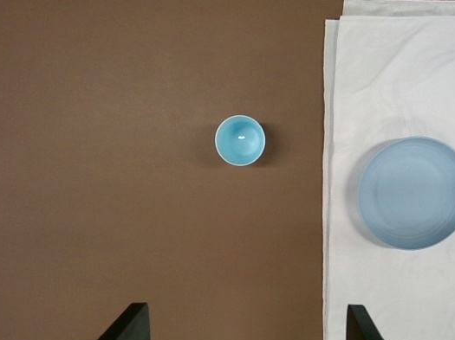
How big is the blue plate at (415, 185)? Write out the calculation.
Real size ≈ 19.7 cm
Edge pixels: (373, 234), (454, 152)
Size in the image = √((454 − 373)² + (234 − 152)²) = 115 px
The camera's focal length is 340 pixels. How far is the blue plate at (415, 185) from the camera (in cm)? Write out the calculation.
Depth = focal length × real size / size in the image = 340 × 19.7 / 115 = 58.2 cm
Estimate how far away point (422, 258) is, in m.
0.61
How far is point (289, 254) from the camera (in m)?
0.62
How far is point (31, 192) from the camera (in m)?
0.61
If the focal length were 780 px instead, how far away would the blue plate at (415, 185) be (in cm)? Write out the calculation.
Depth = focal length × real size / size in the image = 780 × 19.7 / 115 = 133.6 cm
